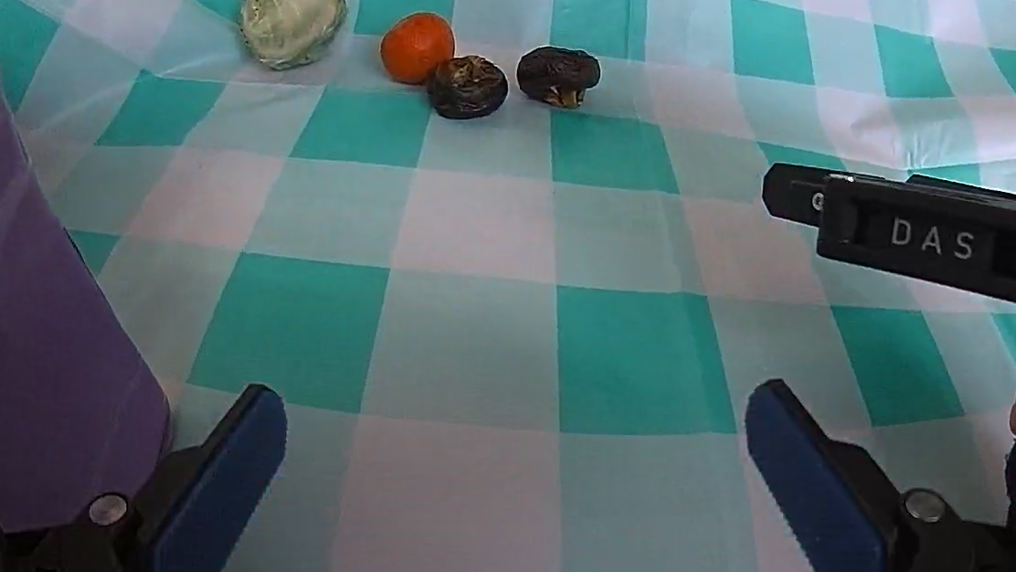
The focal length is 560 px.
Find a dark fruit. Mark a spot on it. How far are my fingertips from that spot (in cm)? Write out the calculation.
Where the fingertips would meet: at (517, 379), depth ≈ 13.1 cm
Dark fruit: at (466, 86), depth ≈ 25.0 cm
Forward = object depth − fingertip depth = 25.0 − 13.1 = 11.9 cm
Right of the fingertips ≈ -2.3 cm
Down from the fingertips ≈ -10.1 cm
Total distance = √(forward² + right² + down²) = √(11.9² + (-2.3)² + (-10.1)²) = 15.8 cm
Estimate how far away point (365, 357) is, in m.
0.164
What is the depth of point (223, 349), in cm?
15.8
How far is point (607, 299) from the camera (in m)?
0.193
